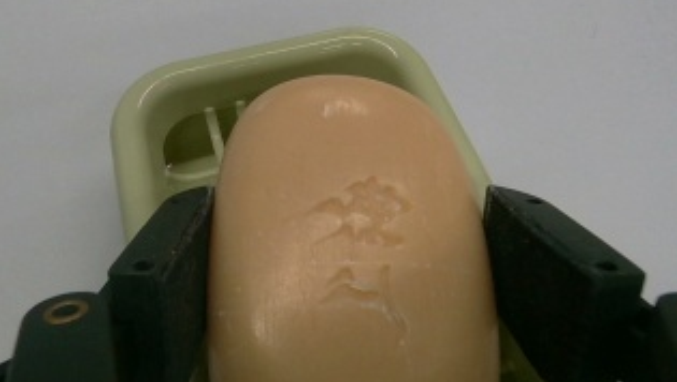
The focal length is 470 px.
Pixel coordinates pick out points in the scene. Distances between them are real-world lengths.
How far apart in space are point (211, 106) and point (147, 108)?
18mm

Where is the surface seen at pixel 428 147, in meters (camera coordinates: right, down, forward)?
(0.017, -0.008, 0.090)

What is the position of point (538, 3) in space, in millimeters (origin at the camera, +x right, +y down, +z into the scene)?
(77, -73, 186)

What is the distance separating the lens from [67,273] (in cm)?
12.4

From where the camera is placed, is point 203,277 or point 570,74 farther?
point 570,74

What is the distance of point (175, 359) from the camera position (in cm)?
6.9

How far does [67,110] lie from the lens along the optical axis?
14.6cm

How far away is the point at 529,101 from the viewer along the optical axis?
0.17 metres

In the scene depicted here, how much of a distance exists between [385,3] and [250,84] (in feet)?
0.26

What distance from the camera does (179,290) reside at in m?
0.07

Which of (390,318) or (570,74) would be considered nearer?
(390,318)

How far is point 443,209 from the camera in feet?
0.28

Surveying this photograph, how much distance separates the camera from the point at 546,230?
80 millimetres

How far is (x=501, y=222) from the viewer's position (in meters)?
0.09

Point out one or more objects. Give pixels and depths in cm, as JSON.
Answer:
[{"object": "soap", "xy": [353, 267], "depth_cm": 7.6}, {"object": "dish", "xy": [168, 129], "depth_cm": 12.1}]

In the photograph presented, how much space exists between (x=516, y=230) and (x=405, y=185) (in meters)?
0.02

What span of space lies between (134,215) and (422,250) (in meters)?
0.06
